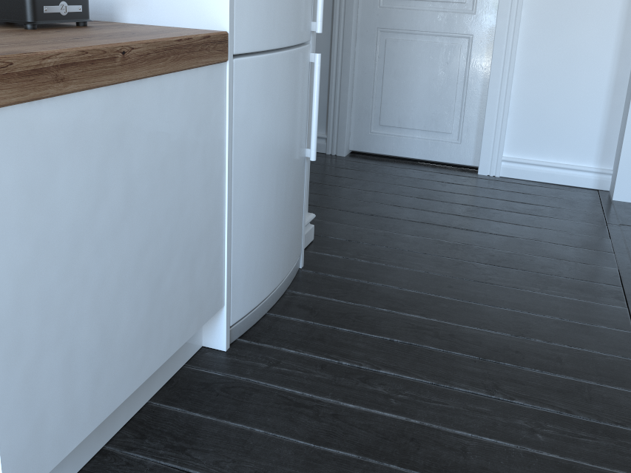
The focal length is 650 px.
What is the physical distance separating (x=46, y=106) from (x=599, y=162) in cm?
316

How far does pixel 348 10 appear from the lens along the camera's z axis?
361 cm

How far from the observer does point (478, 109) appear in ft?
12.0

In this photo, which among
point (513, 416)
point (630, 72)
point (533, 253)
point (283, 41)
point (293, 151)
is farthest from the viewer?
point (630, 72)

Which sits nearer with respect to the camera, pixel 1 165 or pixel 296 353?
pixel 1 165

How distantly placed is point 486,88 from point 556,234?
1119 millimetres

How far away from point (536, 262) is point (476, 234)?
33 cm

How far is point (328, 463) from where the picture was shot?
147 centimetres

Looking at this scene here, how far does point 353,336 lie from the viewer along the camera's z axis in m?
1.97

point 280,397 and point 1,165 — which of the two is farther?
point 280,397

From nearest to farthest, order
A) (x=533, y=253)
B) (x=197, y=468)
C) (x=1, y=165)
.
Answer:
(x=1, y=165) < (x=197, y=468) < (x=533, y=253)

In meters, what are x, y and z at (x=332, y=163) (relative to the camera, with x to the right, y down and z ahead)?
(0.10, -0.42, 3.76)

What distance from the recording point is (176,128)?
140 centimetres

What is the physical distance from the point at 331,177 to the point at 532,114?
1164 mm

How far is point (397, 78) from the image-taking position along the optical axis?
3.74 m

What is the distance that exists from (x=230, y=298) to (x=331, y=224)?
3.52 feet

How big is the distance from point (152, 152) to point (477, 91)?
2.68 m

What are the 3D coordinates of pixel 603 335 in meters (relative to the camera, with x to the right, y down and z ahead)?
(0.90, 0.31, 2.04)

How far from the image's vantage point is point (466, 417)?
164 cm

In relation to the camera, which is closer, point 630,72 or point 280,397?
point 280,397

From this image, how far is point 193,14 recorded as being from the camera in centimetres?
156

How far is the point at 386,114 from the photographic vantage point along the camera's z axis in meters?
3.83

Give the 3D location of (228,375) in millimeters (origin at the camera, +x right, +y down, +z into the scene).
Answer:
(-229, 364, 1763)
